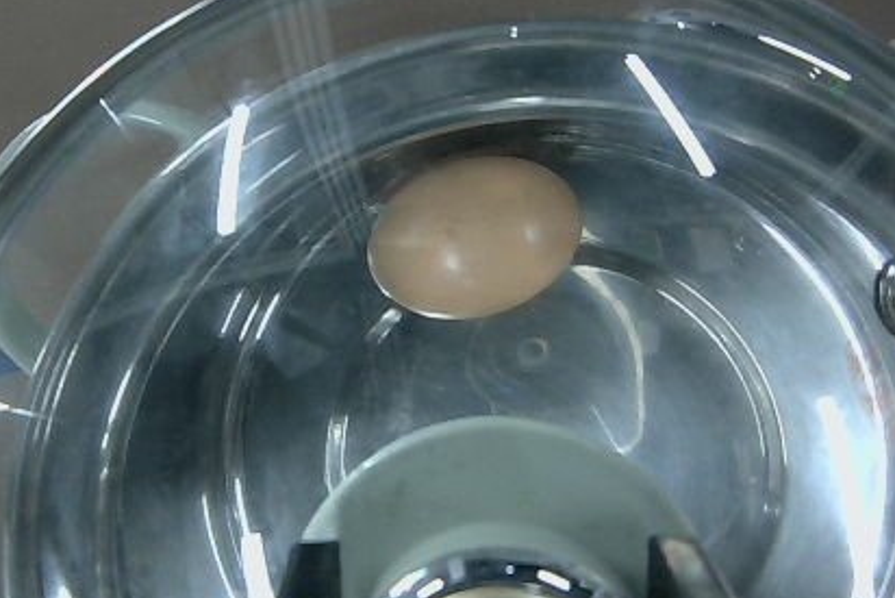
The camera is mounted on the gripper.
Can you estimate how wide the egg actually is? 57 millimeters wide.
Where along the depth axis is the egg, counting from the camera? Close to 260 millimeters.
